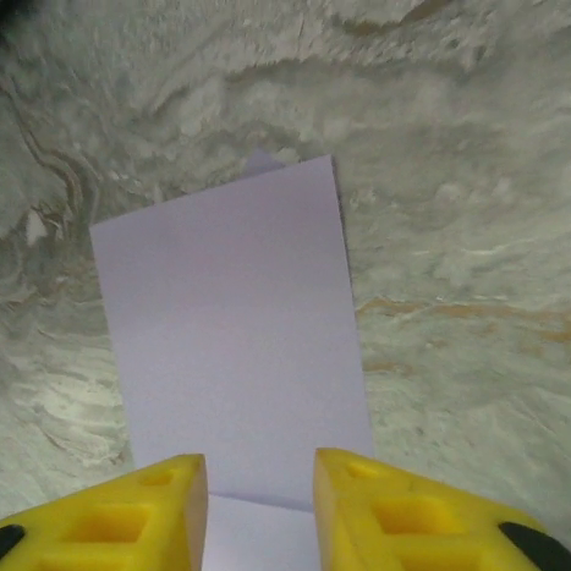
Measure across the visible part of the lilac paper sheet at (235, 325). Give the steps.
Real span: about 10.6 cm
Edges: (209, 190), (269, 503)
Span in the image = sqrt((269 - 209)^2 + (503 - 190)^2) = 319 px
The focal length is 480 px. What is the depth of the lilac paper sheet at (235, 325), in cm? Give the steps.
Depth = focal length * real span / span in the image = 480 * 10.6 / 319 = 15.9 cm
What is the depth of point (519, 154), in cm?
10.2
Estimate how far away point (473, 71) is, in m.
0.107
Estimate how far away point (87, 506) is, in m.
0.070
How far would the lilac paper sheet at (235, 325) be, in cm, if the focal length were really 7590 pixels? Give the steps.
Depth = focal length * real span / span in the image = 7590 * 10.6 / 319 = 252.2 cm
